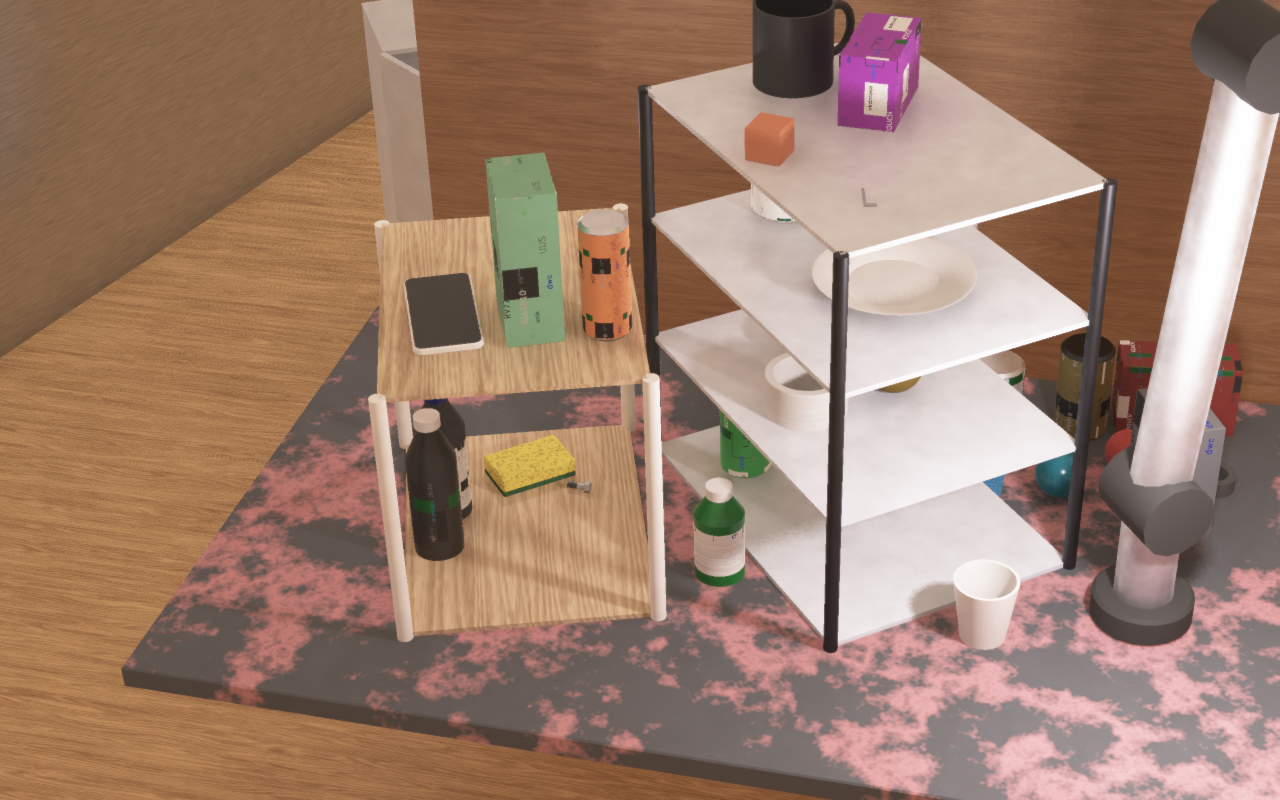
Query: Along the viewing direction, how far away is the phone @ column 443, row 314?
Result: Around 2.2 metres.
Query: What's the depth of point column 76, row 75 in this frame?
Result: Around 4.3 metres.
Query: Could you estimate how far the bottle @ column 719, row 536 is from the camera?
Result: Around 2.3 metres.
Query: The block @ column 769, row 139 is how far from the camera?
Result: Around 2.1 metres.
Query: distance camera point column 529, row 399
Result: Around 2.7 metres.
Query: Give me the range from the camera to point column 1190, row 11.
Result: Around 2.6 metres.
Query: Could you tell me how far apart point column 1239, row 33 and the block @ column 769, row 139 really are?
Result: Around 0.5 metres.
